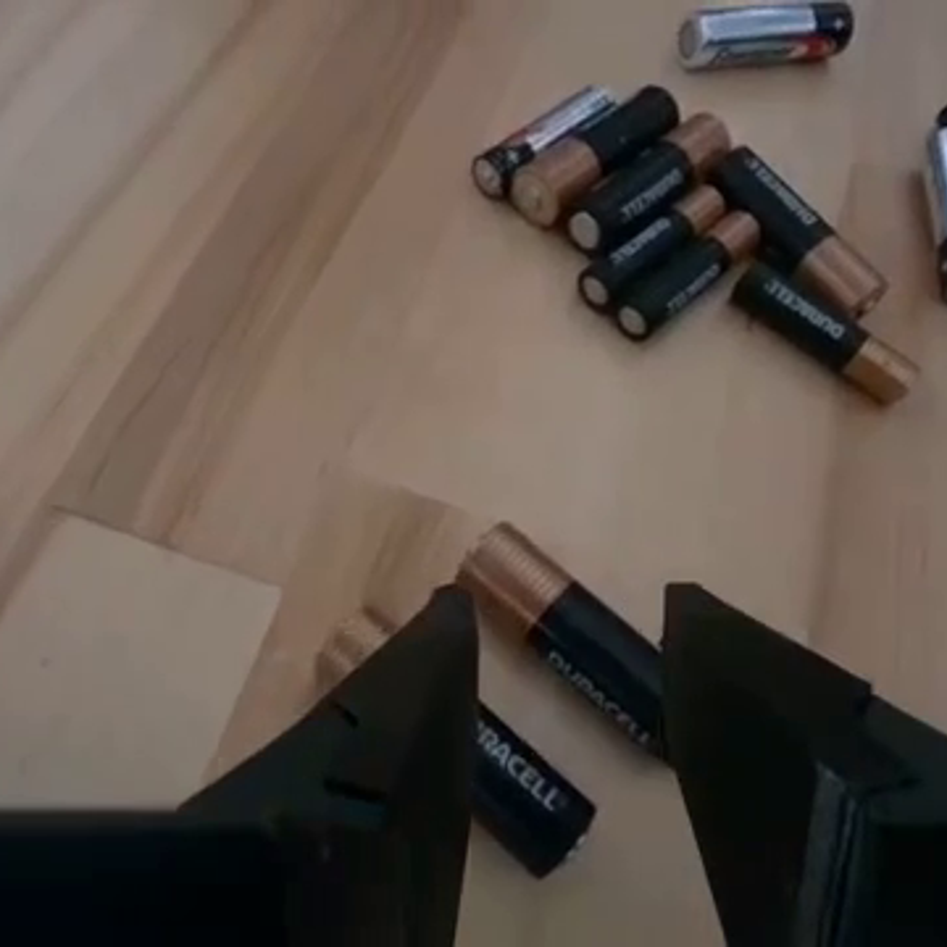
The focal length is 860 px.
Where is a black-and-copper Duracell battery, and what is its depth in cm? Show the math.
Position in the image: (595, 653)
Edge pixels: (553, 669), (606, 607)
Span in the image = √((606 - 553)² + (669 - 607)²) = 82 px
Actual span ≈ 1.4 cm
Distance from the camera = focal length · actual span / span in the image = 860 · 1.4 / 82 = 14.7 cm
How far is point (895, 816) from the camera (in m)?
0.055
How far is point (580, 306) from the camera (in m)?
0.188
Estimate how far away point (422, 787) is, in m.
0.067
